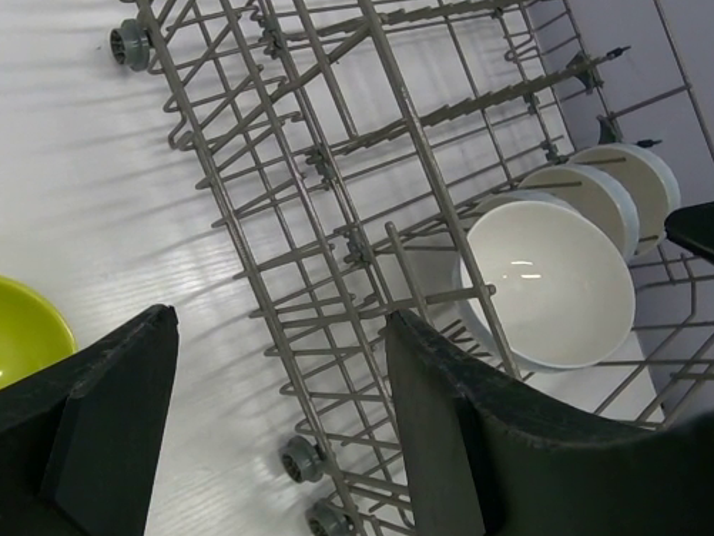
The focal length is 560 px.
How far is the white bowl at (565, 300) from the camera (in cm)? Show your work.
Actual size: about 11.6 cm
Edge pixels: (526, 201), (592, 365)
Size in the image = sqrt((592 - 526)^2 + (365 - 201)^2) = 177 px
Depth = focal length * actual size / size in the image = 560 * 11.6 / 177 = 36.7 cm
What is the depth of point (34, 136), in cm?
37.3
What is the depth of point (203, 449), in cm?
39.0
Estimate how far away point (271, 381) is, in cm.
42.7
